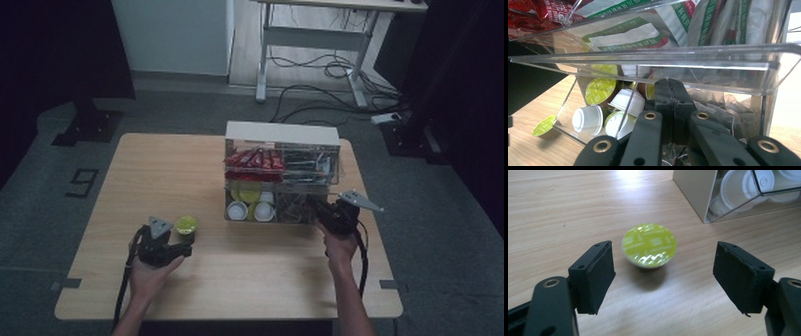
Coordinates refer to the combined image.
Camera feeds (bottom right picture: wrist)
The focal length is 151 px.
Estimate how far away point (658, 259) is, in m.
0.138
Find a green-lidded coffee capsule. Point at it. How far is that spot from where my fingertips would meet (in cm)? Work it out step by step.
Where the fingertips would meet: at (660, 246), depth ≈ 10.8 cm
Green-lidded coffee capsule: at (649, 245), depth ≈ 14.6 cm
Ahead = object depth - fingertip depth = 14.6 - 10.8 = 3.8 cm
Right of the fingertips ≈ -1.0 cm
Down from the fingertips ≈ -0.2 cm
Straight-line distance = sqrt(ahead^2 + right^2 + down^2) = sqrt(3.8^2 + (-1.0)^2 + (-0.2)^2) = 3.9 cm
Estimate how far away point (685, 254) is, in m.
0.187
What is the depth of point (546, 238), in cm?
18.8
